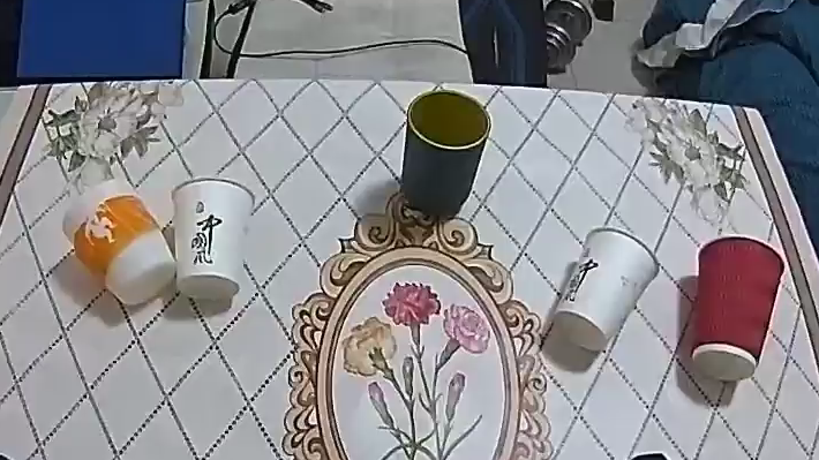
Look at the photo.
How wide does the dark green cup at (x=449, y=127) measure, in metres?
0.064

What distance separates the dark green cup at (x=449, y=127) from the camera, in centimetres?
60.6

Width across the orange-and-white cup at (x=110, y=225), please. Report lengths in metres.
0.071

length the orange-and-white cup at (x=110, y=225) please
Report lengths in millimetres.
109

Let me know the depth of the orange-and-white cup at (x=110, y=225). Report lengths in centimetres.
55.8

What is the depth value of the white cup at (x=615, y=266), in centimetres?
54.4

